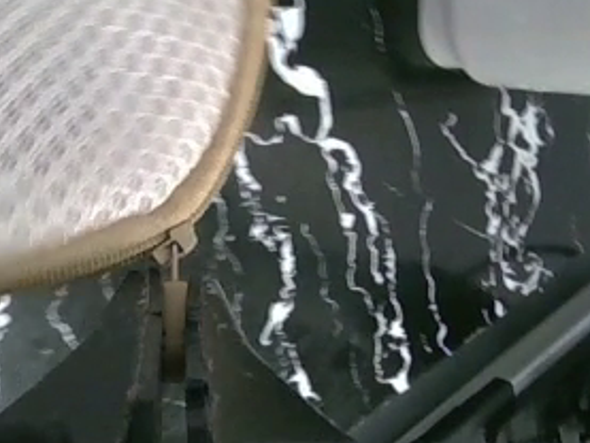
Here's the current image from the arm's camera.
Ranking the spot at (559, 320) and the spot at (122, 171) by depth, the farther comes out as the spot at (559, 320).
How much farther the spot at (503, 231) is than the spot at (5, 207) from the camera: 35.4 cm.
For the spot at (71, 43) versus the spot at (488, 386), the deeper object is the spot at (488, 386).
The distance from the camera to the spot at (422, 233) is 43.8 cm.
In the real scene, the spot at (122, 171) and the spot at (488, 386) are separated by 39.7 cm, point to point.
